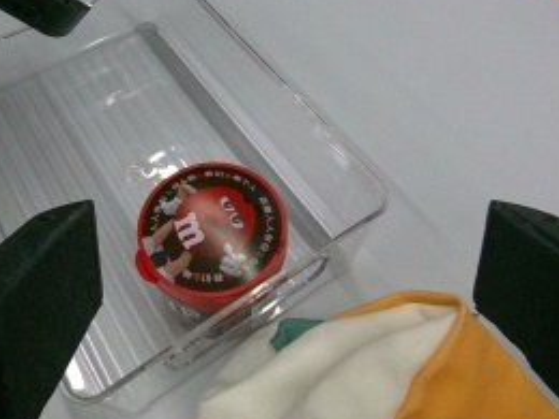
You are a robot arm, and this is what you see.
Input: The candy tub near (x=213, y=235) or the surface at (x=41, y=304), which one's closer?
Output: The surface at (x=41, y=304)
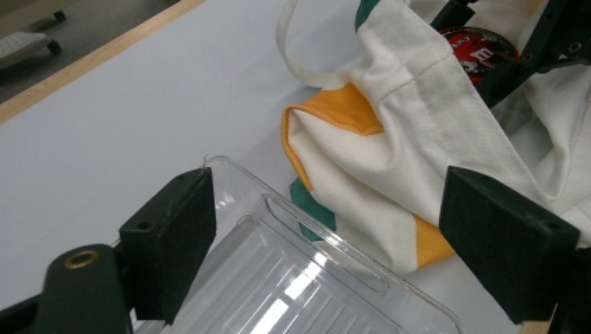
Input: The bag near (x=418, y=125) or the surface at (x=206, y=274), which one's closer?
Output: The bag near (x=418, y=125)
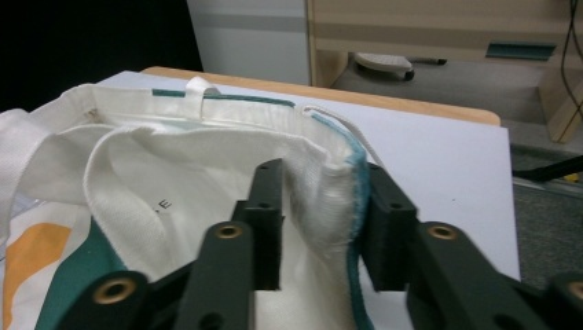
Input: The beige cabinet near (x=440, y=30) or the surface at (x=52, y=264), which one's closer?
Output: The surface at (x=52, y=264)
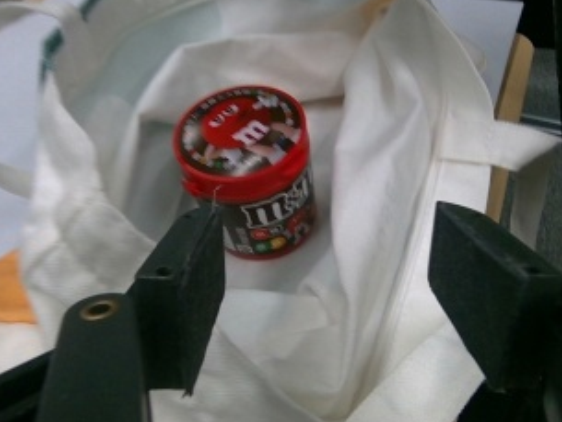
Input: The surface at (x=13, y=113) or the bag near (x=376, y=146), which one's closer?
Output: The bag near (x=376, y=146)
